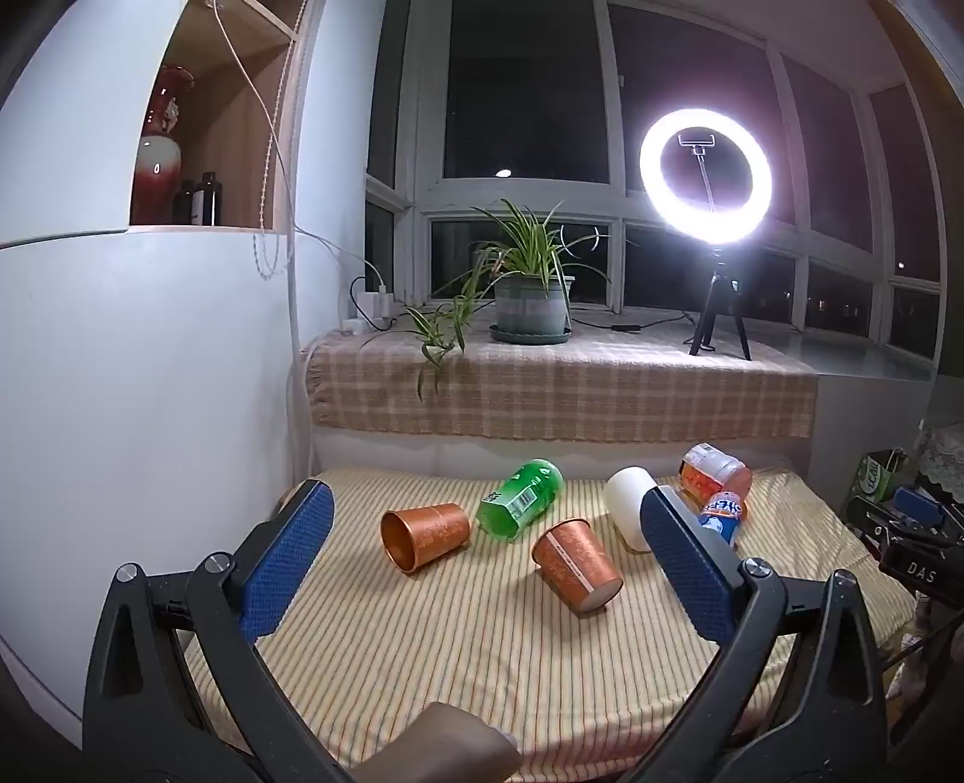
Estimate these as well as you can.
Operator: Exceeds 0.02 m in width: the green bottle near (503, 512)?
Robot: yes
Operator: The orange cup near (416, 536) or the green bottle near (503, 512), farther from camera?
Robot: the green bottle
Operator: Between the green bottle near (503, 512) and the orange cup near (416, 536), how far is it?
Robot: 0.110 m
